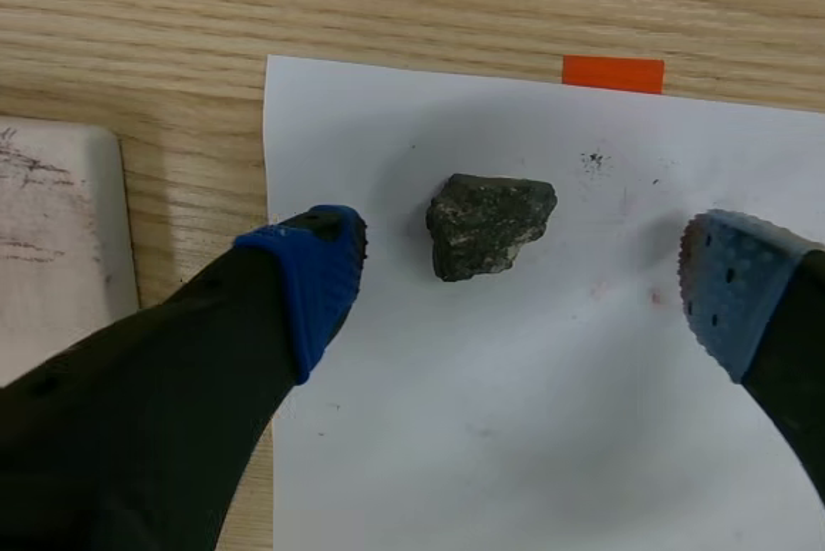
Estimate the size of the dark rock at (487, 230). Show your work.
Real span: about 2.3 cm
Edge pixels: (427, 225), (541, 235)
Span in the image = sqrt((541 - 427)^2 + (235 - 225)^2) = 114 px
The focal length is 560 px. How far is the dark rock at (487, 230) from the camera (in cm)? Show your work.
Distance = focal length * real span / span in the image = 560 * 2.3 / 114 = 11.3 cm
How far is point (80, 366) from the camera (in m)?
0.064
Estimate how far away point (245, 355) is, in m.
0.086
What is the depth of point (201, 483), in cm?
7.8
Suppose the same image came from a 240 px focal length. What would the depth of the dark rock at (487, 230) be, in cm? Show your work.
Distance = focal length * real span / span in the image = 240 * 2.3 / 114 = 4.8 cm
